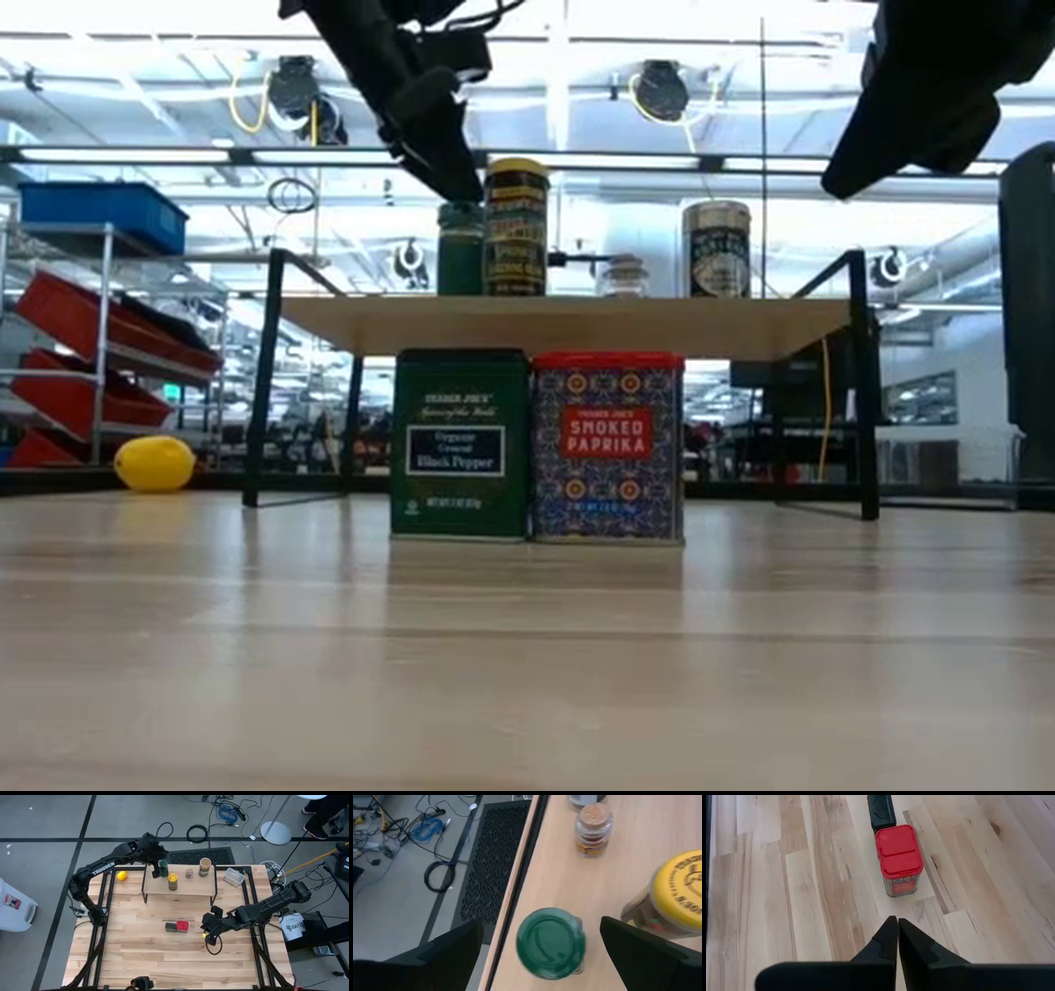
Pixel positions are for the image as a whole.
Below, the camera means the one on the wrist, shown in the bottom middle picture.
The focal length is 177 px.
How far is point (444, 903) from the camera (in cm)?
139.7
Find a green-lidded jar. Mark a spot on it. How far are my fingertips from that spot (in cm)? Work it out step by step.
Where the fingertips would meet: at (545, 925), depth ≈ 11.0 cm
Green-lidded jar: at (551, 942), depth ≈ 10.9 cm
Forward = object depth - fingertip depth = 10.9 - 11.0 = -0.1 cm
Right of the fingertips ≈ 0.4 cm
Down from the fingertips ≈ 1.0 cm
Total distance = sqrt(forward^2 + right^2 + down^2) = sqrt((-0.1)^2 + 0.4^2 + 1.0^2) = 1.1 cm
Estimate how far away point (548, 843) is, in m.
0.26
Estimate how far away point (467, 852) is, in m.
1.50
